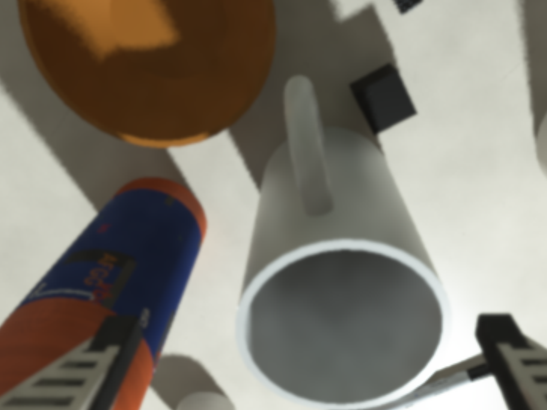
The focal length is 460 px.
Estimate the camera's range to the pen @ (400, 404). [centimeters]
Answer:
29.9
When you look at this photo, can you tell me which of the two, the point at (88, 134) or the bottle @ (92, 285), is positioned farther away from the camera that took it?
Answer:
point at (88, 134)
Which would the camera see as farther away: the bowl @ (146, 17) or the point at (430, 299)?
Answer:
bowl @ (146, 17)
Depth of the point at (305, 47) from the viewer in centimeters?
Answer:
21.1
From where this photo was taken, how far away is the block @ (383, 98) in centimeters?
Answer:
19.8
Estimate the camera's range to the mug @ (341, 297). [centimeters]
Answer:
20.8
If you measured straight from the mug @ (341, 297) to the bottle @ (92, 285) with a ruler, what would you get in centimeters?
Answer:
10.4
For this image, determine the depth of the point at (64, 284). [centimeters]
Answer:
16.2
